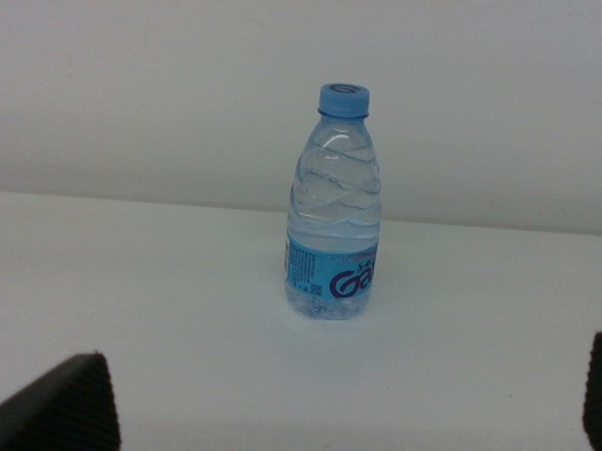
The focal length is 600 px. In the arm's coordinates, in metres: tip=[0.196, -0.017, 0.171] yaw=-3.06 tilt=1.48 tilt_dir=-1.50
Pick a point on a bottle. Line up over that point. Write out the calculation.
Bottle: at (334, 202)
Going straight down, the gripper lands: below the picture
Error right in the picture ≈ 0.003 m
Error up in the picture ≈ 0.266 m
Picture right, in the arm's axes = (cos(yaw), sin(yaw)) = (cos(-3.06), sin(-3.06)) = (-0.997, -0.082)
Picture up, in the arm's axes = (-sin(yaw), cos(yaw)) = (0.082, -0.997)
Move = error right × picture right + error up × picture up = 0.003 × (-0.997, -0.082) + 0.266 × (0.082, -0.997) = (0.019, -0.265) m
Target = tip + move = (0.196, -0.017) + (0.019, -0.265) = (0.215, -0.282) m
Length of the move = √(0.019² + (-0.265)²) = 0.266 m
Lined up to begin with (within 0.02 m)? 0.266 ≥ 0.02, so no
